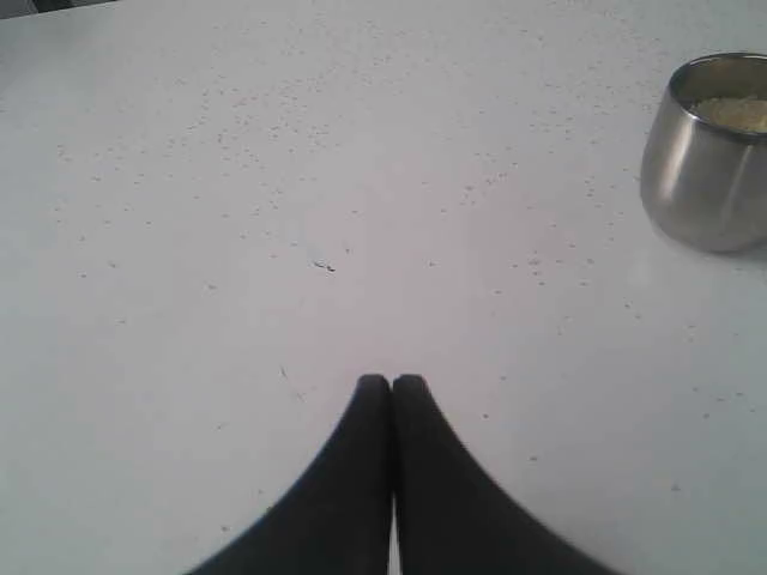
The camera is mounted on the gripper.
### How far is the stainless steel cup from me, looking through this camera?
approximately 10.4 in

